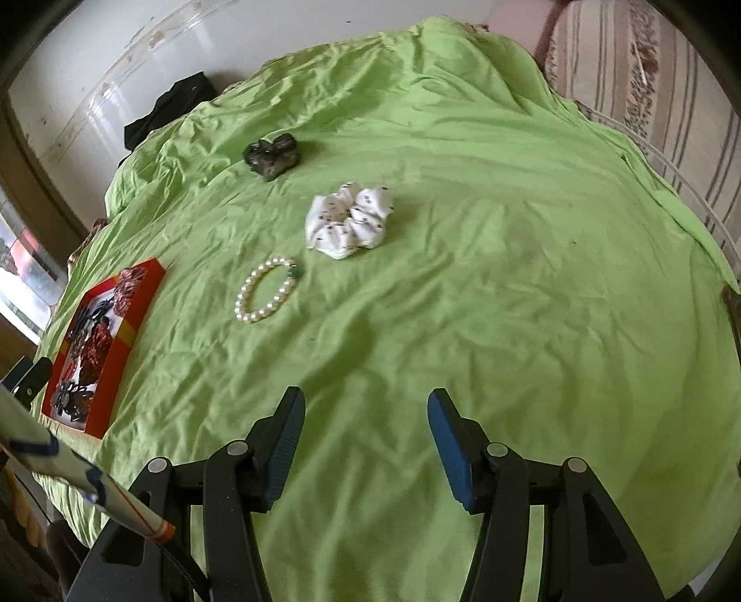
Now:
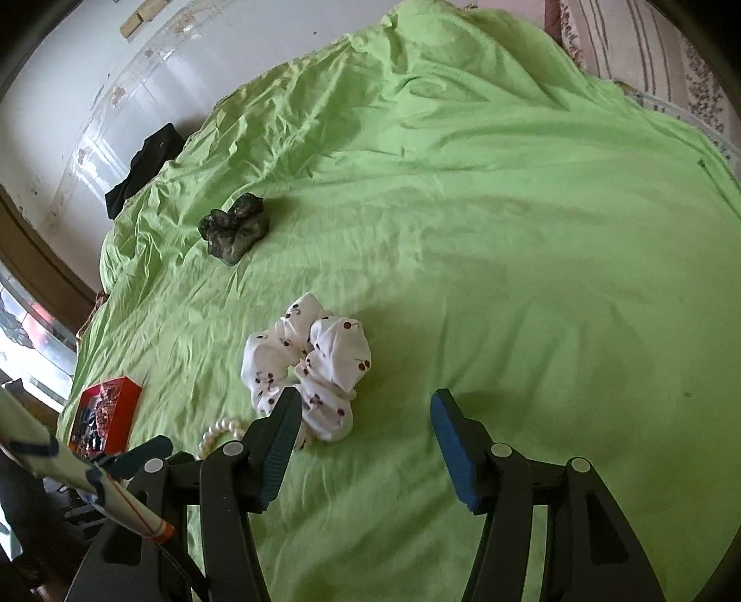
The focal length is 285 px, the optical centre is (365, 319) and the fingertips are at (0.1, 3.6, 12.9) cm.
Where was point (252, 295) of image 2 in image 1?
[294, 194]
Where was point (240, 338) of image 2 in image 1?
[285, 216]
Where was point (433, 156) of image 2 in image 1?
[431, 129]
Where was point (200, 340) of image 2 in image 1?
[246, 221]
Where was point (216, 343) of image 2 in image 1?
[263, 220]
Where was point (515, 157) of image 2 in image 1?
[487, 137]
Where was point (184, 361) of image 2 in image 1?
[224, 239]
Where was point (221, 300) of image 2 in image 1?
[262, 200]
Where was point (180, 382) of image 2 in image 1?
[220, 253]
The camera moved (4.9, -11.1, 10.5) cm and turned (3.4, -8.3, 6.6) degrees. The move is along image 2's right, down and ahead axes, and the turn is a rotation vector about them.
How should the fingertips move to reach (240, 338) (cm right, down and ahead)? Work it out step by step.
Match in image 1: (285, 216)
Lens distortion: too large to triangulate
Depth ≈ 23.1 cm
Right of the camera ≈ -10.9 cm
Down from the camera ≈ 1.7 cm
From the fingertips = (right, down, depth) - fingertips = (-10.9, 1.7, 23.1) - (0.1, 3.6, 12.9) = (-11.0, -1.9, 10.2) cm
If I closed now, would that point be between the fingertips? no
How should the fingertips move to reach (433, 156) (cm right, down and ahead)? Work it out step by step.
Match in image 1: (431, 129)
Lens distortion: too large to triangulate
Depth ≈ 23.4 cm
Right of the camera ≈ 6.5 cm
Down from the camera ≈ -15.5 cm
From the fingertips = (right, down, depth) - fingertips = (6.5, -15.5, 23.4) - (0.1, 3.6, 12.9) = (6.4, -19.1, 10.5) cm
If I closed now, would that point be between the fingertips? no
